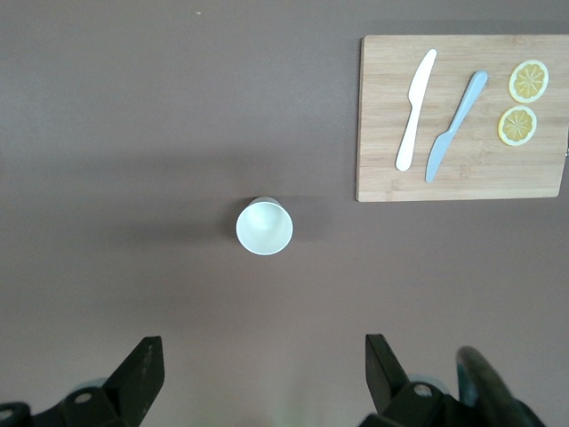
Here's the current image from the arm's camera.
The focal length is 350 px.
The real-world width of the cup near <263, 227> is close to 8.2 centimeters.
